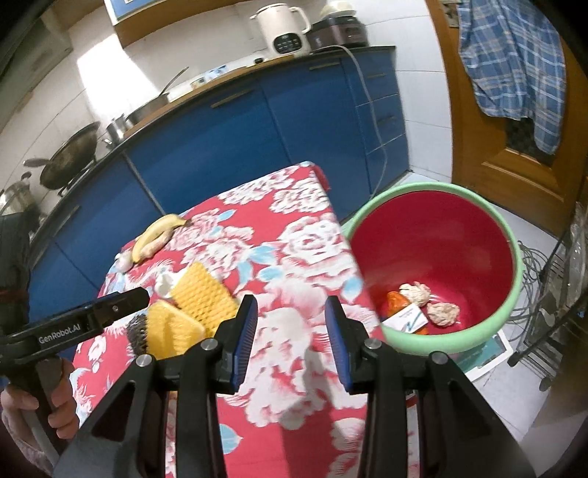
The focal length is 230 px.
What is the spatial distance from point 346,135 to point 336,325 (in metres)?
0.939

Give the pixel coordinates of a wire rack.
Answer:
(562, 294)

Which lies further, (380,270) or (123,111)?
(123,111)

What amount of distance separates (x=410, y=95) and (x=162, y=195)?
1226 mm

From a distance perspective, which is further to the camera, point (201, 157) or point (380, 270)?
point (201, 157)

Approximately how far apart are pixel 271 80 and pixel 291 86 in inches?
3.21

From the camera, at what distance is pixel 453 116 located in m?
0.730

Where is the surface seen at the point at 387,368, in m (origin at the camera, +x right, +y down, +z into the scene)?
(0.032, 0.042, 0.063)

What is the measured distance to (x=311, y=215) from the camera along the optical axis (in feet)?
1.032

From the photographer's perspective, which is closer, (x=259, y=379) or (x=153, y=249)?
(x=259, y=379)

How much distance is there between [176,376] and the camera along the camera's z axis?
2.49 inches

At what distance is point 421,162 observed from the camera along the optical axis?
111.9cm

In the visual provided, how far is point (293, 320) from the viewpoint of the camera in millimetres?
204

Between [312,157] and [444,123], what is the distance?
744mm

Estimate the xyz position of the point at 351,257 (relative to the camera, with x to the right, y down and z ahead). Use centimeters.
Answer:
(6.4, 1.5, 23.8)

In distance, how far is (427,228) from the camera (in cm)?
32.8

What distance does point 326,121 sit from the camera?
0.783 metres

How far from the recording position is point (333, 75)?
27.42 inches
